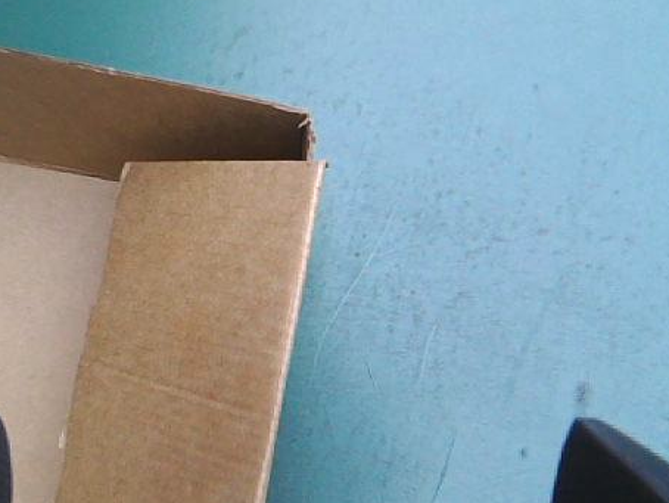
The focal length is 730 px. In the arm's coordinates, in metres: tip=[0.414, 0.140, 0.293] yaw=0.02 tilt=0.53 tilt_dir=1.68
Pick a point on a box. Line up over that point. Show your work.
Box: at (192, 337)
Where the gripper would land: (300, 421)
Gap right in the picture ≈ -0.034 m
Gap up in the picture ≈ 0.030 m
Picture right, in the arm's axes = (cos(yaw), sin(yaw)) = (cos(0.02), sin(0.02)) = (1.000, 0.020)
Picture up, in the arm's axes = (-sin(yaw), cos(yaw)) = (-0.020, 1.000)
Move = gap right * picture right + gap up * picture up = -0.034 * (1.000, 0.020) + 0.030 * (-0.020, 1.000) = (-0.035, 0.029) m
Target = tip + move = (0.414, 0.140) + (-0.035, 0.029) = (0.379, 0.169) m
Length of the move = sqrt((-0.035)^2 + 0.029^2) = 0.045 m
Lined up before moving (within 0.02 m)? 0.045 >= 0.02, so no
